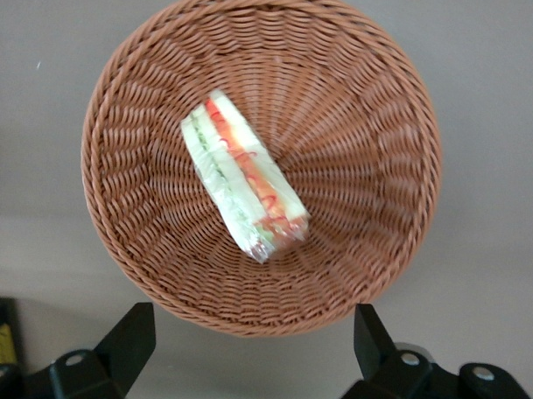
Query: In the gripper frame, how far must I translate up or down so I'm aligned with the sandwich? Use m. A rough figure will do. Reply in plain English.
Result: The sandwich is 0.06 meters up.
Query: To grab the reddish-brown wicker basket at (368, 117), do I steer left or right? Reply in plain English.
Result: The answer is right.
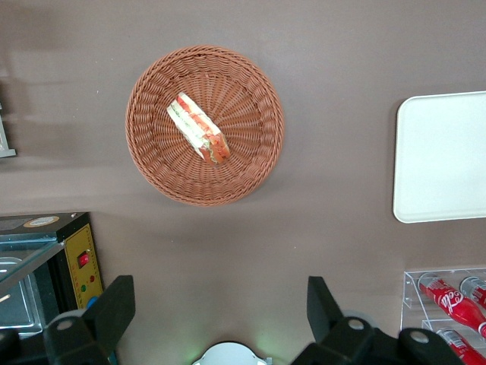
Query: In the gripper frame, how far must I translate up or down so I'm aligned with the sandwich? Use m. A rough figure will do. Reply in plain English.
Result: The sandwich is 0.09 meters up.
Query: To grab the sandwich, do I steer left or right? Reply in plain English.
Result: The answer is left.
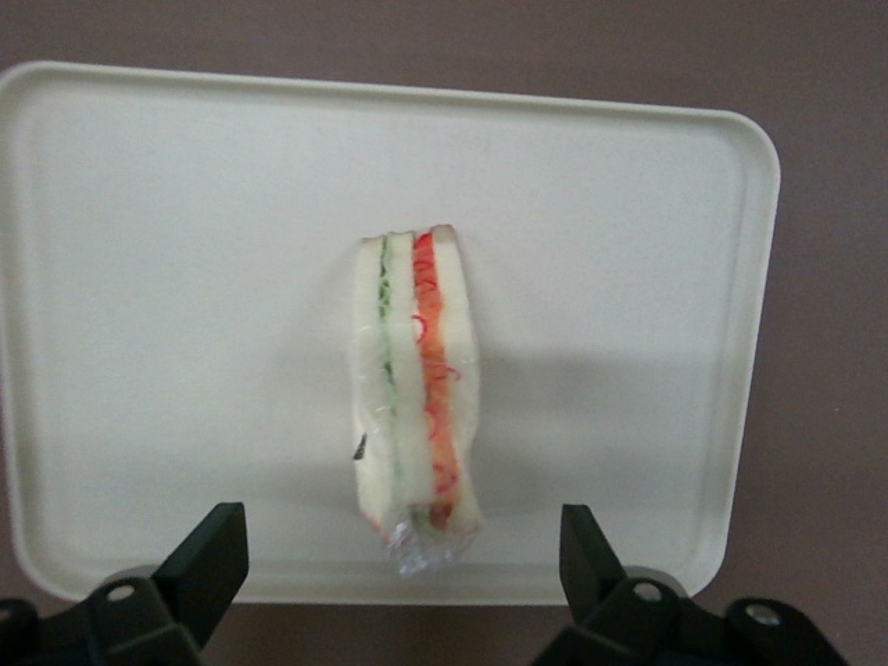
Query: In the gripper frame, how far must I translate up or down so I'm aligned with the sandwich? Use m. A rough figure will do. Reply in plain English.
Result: The sandwich is 0.02 meters up.
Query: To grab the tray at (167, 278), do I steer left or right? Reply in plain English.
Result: The answer is left.
